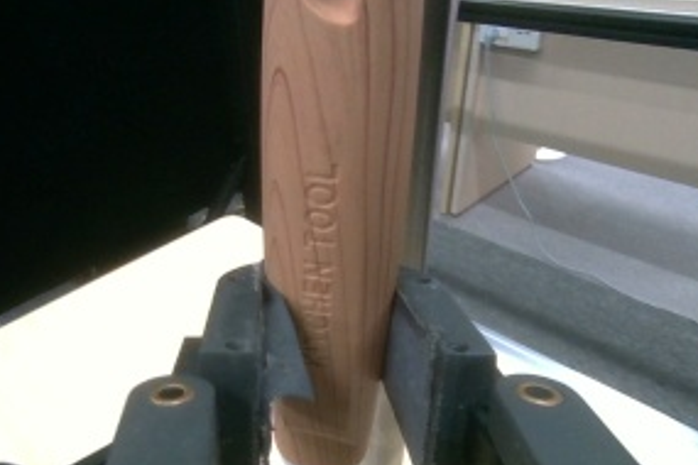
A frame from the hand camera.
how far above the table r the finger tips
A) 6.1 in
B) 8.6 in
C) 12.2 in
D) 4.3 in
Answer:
C
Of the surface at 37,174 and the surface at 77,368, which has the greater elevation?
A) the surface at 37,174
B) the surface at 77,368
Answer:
A
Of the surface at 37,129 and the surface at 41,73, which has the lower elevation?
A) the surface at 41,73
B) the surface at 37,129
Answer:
B
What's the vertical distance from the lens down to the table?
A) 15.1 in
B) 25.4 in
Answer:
A
